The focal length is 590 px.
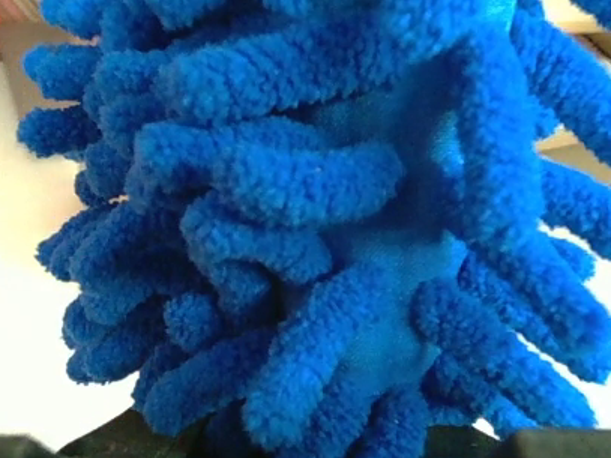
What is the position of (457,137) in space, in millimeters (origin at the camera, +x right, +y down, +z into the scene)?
(18, -11, 72)

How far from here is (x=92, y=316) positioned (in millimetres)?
88

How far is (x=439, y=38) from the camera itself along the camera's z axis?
0.062m

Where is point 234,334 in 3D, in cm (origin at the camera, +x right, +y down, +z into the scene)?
(-1.0, 1.5, 8.2)

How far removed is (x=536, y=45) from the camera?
7.7 cm

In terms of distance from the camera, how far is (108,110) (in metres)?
0.080

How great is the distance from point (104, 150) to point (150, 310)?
0.084 ft

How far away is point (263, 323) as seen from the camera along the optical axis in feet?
0.263

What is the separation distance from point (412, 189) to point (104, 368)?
2.27 inches

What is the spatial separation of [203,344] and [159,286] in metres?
0.011

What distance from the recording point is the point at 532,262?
0.233 feet

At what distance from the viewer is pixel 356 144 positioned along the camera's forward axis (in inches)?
2.84

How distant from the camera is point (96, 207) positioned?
9.7 cm
